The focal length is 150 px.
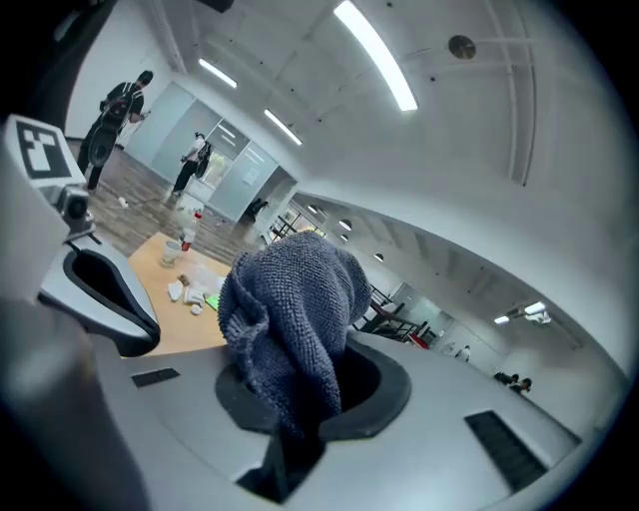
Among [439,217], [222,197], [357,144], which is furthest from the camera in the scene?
[222,197]

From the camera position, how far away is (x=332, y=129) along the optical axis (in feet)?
10.589

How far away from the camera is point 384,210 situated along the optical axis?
236.0cm

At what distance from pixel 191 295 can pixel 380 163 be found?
355.8 cm

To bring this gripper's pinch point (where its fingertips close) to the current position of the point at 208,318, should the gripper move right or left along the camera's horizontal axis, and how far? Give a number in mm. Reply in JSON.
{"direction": "left", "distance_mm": 392}

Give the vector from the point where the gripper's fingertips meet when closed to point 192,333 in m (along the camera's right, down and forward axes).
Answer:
(-0.387, 0.205, 0.255)

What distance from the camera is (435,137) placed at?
163.8cm

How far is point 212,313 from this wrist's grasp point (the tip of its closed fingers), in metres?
0.581

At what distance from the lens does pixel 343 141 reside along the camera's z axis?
336.0 cm

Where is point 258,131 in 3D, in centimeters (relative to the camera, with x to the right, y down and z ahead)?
(-180.4, -373.5, 372.2)

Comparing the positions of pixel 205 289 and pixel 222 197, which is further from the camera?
pixel 222 197

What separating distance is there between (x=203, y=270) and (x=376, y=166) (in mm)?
3440

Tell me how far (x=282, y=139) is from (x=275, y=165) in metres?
0.879

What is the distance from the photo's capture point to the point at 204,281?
0.525 metres

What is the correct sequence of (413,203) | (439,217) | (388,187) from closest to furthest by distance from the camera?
(439,217), (413,203), (388,187)

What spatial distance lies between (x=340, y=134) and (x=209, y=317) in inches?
172.04

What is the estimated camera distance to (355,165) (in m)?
3.315

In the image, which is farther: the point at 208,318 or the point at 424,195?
the point at 424,195

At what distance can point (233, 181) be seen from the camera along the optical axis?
4.154 meters

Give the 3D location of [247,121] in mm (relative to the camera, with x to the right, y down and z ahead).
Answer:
(-2103, -3970, 3447)

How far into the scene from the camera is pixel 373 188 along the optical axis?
270.0cm

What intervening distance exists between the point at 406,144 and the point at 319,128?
253.2 cm

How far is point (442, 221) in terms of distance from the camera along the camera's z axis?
1610 millimetres

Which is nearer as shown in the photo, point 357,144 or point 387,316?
point 387,316

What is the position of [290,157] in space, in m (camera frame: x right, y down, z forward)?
(-0.900, -3.208, 4.536)

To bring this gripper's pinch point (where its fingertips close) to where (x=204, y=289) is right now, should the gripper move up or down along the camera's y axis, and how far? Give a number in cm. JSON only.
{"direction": "down", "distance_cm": 9.9}

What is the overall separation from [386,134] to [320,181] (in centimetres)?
228.6
